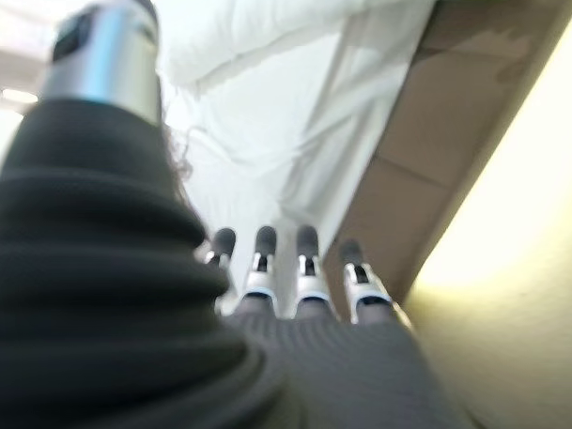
Between the surface at (555,292) and the surface at (403,22), the greater distance from the camera belongs to the surface at (555,292).
Measured from the camera, the surface at (311,62) is 545 mm away.
Seen from the camera, of the surface at (398,204) and the surface at (186,123) the further one is the surface at (186,123).
Of the surface at (471,226) and the surface at (318,85), the shallower in depth is the surface at (318,85).
distance from the surface at (471,226) to the surface at (398,204) is roughly 204 mm
